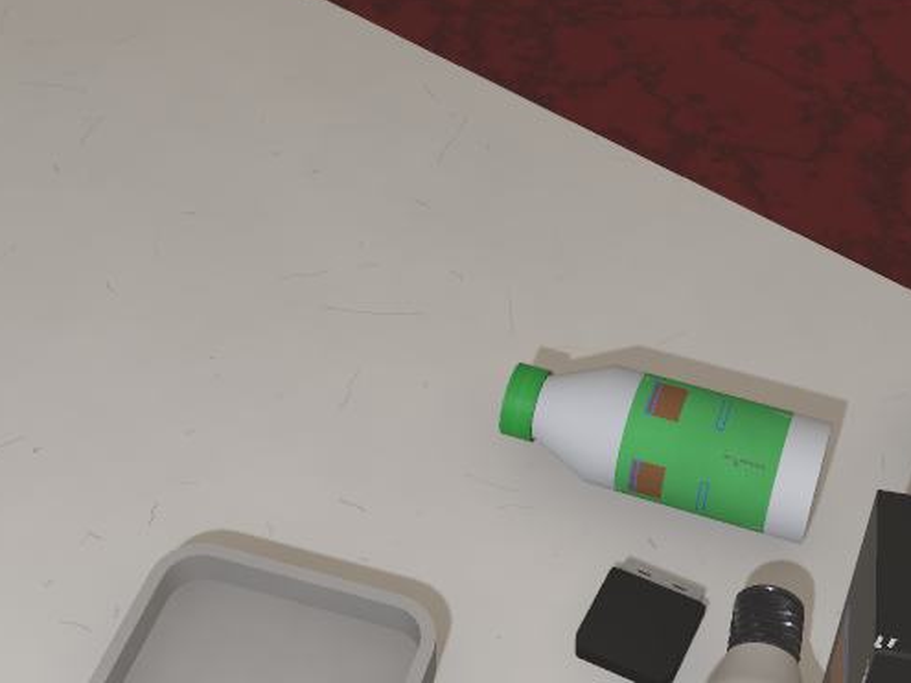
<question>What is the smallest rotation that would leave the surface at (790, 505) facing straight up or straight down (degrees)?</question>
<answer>67°</answer>
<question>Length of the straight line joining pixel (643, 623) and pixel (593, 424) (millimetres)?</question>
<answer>77 millimeters</answer>
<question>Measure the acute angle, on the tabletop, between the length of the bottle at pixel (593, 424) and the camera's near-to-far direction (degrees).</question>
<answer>70°</answer>
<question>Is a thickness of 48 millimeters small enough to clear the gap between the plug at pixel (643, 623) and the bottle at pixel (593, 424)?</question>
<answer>No</answer>
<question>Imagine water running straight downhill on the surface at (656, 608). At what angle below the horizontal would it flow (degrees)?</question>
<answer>0°</answer>
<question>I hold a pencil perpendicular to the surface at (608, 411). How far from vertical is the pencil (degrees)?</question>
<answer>29°</answer>
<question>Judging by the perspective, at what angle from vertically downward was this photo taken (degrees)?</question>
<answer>44°</answer>
